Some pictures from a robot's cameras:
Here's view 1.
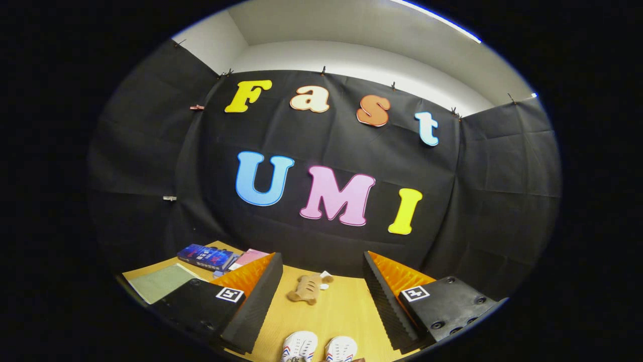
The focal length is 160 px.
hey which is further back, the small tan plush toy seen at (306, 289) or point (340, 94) point (340, 94)
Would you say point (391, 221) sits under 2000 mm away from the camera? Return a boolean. true
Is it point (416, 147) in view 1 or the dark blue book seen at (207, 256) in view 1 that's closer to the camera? the dark blue book seen at (207, 256) in view 1
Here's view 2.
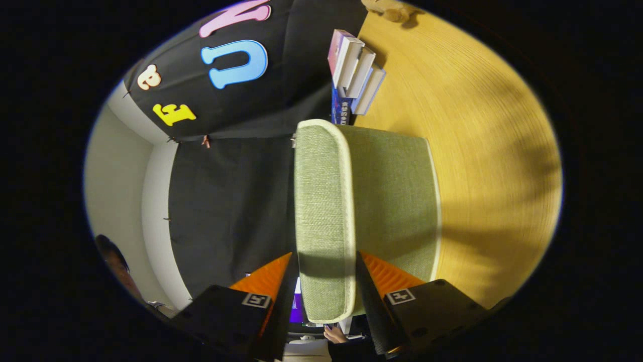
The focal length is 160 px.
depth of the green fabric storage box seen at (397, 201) 159 mm
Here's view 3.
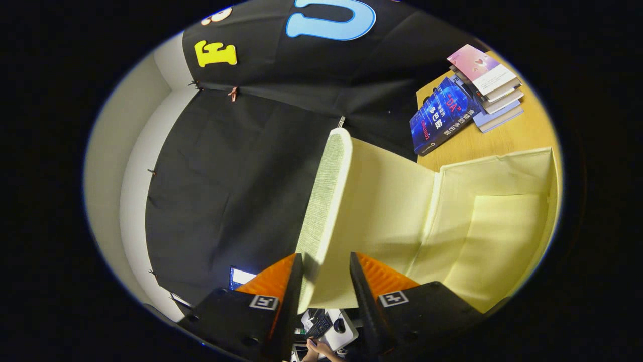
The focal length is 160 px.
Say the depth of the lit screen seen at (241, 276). 563 mm
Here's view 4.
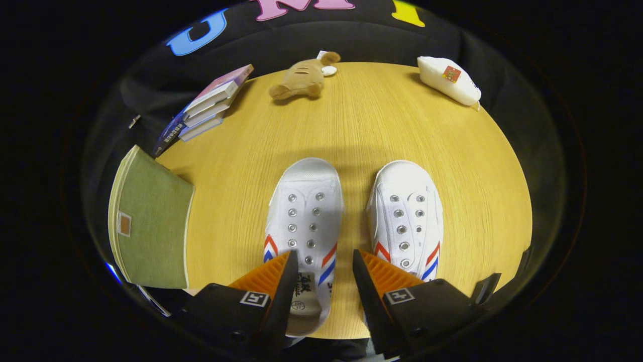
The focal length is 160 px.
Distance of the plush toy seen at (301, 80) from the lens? 285 mm
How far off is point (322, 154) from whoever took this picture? 249 mm
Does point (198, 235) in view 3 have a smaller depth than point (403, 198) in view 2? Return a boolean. false
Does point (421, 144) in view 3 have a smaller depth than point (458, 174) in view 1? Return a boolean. true
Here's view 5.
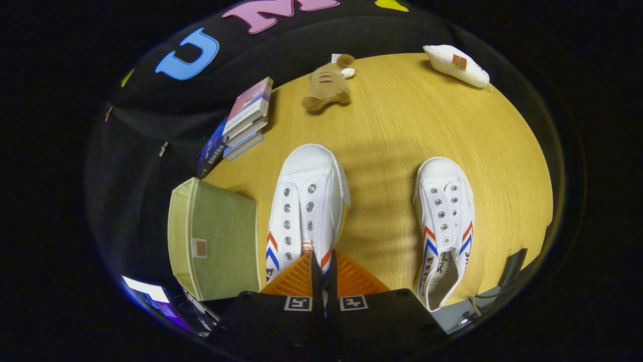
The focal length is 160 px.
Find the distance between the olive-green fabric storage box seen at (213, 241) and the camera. 239 mm
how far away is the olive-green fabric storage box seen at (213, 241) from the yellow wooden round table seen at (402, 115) 461 mm
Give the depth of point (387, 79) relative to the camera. 329 mm
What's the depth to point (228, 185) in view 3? 747 mm
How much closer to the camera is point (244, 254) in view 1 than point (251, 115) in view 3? 166 mm
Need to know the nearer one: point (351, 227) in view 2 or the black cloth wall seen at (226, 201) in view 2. point (351, 227) in view 2
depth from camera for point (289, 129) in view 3 849 mm
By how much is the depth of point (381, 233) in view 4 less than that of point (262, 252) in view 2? 771 mm
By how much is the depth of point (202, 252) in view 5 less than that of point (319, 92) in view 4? 100 mm
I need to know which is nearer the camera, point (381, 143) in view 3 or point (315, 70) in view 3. point (315, 70) in view 3
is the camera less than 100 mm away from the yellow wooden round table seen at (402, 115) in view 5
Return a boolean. false
